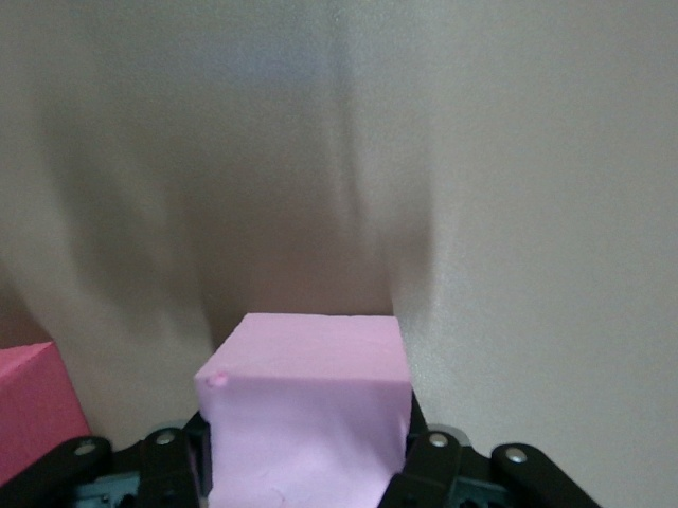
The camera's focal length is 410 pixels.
(1) Tell me which of the spot at [143, 349] and the pink block at [308, 406] is more distant from the lens.
Solution: The spot at [143, 349].
(2) Estimate the distance between the camera and the spot at [435, 26].
Solution: Approximately 14.6 centimeters.
(3) Would you say the spot at [374, 184] lies more than 40 centimeters from where the camera is?
Solution: No.
(4) Give the depth of the spot at [75, 89] relative to the camera.
Solution: Approximately 14.8 centimeters.
(5) Please tell me the depth of the spot at [603, 251] as seen from the camera.
Solution: Approximately 17.0 centimeters.
(6) Please tell me the depth of the spot at [186, 219] as seen from the camera.
Solution: Approximately 16.2 centimeters.
(7) Does the spot at [257, 162] fall at a range of less than 34 centimeters from the camera?
Solution: Yes.
